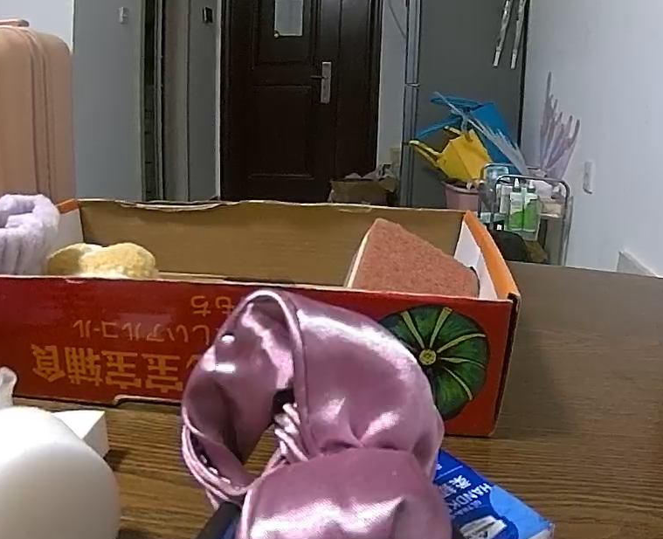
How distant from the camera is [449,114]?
2881 mm

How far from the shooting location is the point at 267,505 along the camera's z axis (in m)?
0.10

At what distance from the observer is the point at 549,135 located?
2332mm

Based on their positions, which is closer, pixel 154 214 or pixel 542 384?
pixel 542 384

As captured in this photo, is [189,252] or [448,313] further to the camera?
[189,252]

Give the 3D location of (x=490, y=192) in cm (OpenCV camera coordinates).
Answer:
(52.7, -26.5, 212.8)

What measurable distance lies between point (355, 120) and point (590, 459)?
470.3 centimetres

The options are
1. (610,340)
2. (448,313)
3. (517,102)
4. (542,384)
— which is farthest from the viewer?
(517,102)

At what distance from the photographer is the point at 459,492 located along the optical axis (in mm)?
210

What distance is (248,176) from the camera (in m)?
5.01

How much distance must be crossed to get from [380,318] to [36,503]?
0.541ft

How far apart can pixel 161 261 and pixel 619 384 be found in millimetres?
365

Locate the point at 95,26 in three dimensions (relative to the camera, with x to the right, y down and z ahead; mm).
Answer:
(-1111, -1195, 2830)

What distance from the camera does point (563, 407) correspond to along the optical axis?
13.22 inches

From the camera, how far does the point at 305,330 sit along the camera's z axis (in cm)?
14.1

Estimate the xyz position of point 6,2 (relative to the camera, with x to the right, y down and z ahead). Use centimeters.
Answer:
(-147.3, -128.6, 256.0)

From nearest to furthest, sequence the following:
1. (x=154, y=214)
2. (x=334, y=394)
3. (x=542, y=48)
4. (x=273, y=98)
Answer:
1. (x=334, y=394)
2. (x=154, y=214)
3. (x=542, y=48)
4. (x=273, y=98)

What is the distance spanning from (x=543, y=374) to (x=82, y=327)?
26.3 centimetres

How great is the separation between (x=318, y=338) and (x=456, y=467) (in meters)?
0.11

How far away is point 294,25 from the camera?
466.1cm

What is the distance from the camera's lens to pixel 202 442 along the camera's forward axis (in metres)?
0.15

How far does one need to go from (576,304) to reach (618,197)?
1181 millimetres
